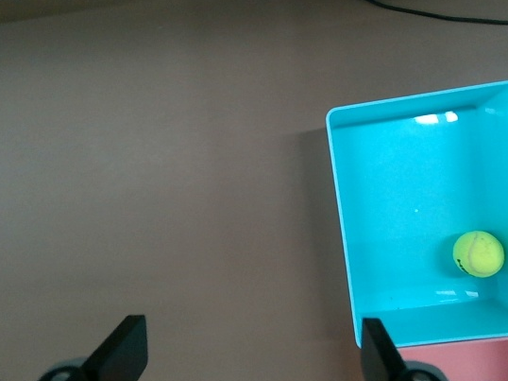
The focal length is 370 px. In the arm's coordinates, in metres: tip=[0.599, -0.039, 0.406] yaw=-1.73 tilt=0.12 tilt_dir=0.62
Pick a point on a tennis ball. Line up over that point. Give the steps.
Tennis ball: at (478, 250)
Going straight down, the gripper lands at: (294, 222)
Gap right in the image ≈ 0.255 m
Gap up in the image ≈ -0.033 m
Image right, in the arm's axes = (cos(yaw), sin(yaw)) = (cos(-1.73), sin(-1.73)) = (-0.159, -0.987)
Image up, in the arm's axes = (-sin(yaw), cos(yaw)) = (0.987, -0.159)
Move = gap right × image right + gap up × image up = 0.255 × (-0.159, -0.987) + (-0.033) × (0.987, -0.159) = (-0.073, -0.246) m
Target = tip + move = (0.599, -0.039) + (-0.073, -0.246) = (0.526, -0.285) m
Distance to move = √((-0.073)² + (-0.246)²) = 0.257 m
Lined up to begin with (within 0.02 m)? 0.257 ≥ 0.02, so no
